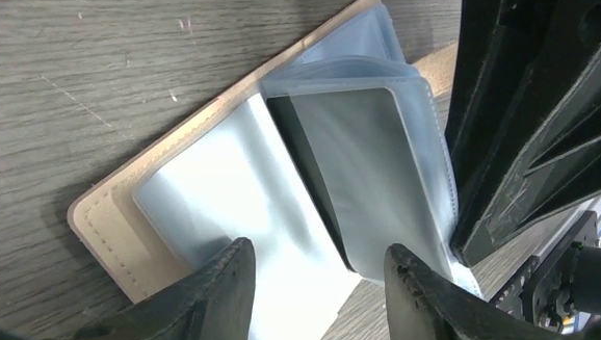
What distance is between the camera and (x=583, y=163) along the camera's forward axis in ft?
0.478

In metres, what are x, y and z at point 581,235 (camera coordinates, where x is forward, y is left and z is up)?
(0.431, -0.283, -0.066)

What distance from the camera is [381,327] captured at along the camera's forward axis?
0.218m

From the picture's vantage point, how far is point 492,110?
0.472 ft

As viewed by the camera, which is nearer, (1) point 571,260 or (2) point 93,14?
(2) point 93,14

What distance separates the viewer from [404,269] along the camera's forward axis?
0.361 feet

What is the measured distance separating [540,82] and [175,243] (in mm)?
116

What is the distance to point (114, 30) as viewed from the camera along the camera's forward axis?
128 millimetres

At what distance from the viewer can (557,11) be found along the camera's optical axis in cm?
11.5

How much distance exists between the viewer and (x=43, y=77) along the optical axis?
11.6 centimetres

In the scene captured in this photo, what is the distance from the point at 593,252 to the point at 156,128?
0.415 metres

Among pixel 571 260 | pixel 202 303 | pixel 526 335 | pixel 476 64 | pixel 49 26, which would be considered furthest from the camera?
pixel 571 260

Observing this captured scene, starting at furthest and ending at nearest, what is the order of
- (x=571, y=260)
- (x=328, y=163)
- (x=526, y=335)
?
(x=571, y=260) > (x=328, y=163) > (x=526, y=335)

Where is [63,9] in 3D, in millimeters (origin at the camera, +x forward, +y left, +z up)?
(119, 60, 40)

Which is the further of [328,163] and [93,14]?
[328,163]

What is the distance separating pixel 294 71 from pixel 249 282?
7.4 centimetres

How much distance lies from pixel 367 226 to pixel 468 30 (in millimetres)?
74

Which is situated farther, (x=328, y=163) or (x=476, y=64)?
(x=328, y=163)

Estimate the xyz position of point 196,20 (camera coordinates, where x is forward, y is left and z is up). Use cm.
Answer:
(14.5, 3.2, 4.6)

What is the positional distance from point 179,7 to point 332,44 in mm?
62

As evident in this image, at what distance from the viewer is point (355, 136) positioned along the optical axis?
0.144 metres

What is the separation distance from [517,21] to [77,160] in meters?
0.132

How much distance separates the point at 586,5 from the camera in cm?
10.9
